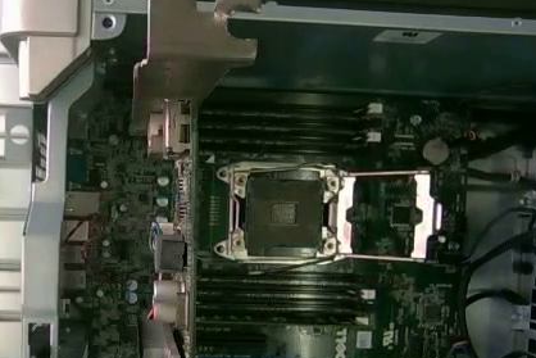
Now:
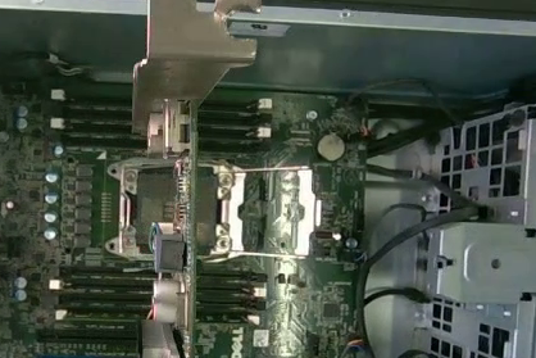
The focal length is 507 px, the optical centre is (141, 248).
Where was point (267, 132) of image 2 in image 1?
[377, 137]
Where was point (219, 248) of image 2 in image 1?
[327, 251]
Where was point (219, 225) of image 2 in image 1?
[326, 228]
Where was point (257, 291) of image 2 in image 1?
[365, 294]
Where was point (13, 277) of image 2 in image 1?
[122, 280]
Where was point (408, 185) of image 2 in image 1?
[506, 188]
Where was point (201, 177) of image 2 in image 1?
[308, 181]
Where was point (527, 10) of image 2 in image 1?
out of view
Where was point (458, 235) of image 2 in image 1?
out of view
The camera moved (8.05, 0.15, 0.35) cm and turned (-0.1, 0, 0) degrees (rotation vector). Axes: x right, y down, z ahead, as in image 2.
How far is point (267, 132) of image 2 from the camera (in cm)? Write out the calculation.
Match in image 1: (377, 137)
Lens distortion: small
With the camera's turn undone = (377, 137) rotated by (0.1, 0, 0) degrees = (377, 136)
Parallax in x = 377 − 267 = 110 px
Pixels from centre = 377 − 141 = 236 px
Depth = (focal length × move right − pixels from centre × move ahead) / parallax = (507 × 8.05 − 236 × 0.35) / 110 = (4081.35 − 82.6) / 110 = 3998.75 / 110 = 36.4 cm
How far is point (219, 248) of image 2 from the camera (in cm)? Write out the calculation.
Match in image 1: (327, 251)
Lens distortion: small
With the camera's turn undone = (327, 251) rotated by (0.1, 0, 0) degrees = (327, 250)
Parallax in x = 327 − 219 = 108 px
Pixels from centre = 327 − 141 = 186 px
Depth = (focal length × move right − pixels from centre × move ahead) / parallax = (507 × 8.05 − 186 × 0.35) / 108 = (4081.35 − 65.1) / 108 = 4016.25 / 108 = 37.2 cm
